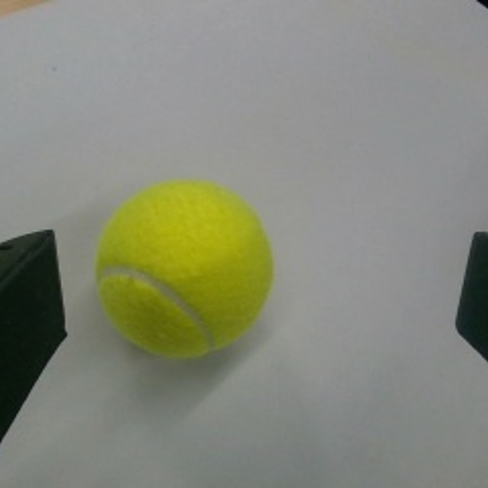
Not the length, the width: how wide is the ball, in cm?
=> 6.1cm
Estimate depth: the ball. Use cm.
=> 13.8cm
